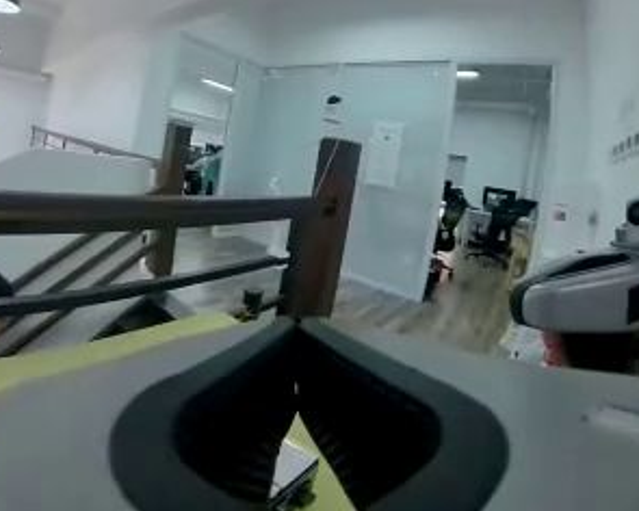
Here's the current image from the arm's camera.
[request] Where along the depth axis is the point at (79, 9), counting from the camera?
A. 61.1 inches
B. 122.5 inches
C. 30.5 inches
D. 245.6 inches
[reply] B. 122.5 inches
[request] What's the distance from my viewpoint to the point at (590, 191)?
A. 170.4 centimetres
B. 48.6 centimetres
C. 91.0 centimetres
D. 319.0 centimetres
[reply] A. 170.4 centimetres
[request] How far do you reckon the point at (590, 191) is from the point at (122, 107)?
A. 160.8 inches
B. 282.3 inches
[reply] A. 160.8 inches
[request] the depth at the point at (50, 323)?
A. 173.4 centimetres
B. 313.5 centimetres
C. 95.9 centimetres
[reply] A. 173.4 centimetres
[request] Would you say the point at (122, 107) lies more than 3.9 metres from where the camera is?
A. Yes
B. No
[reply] B. No
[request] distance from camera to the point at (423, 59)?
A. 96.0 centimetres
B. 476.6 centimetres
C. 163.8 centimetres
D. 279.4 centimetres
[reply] D. 279.4 centimetres
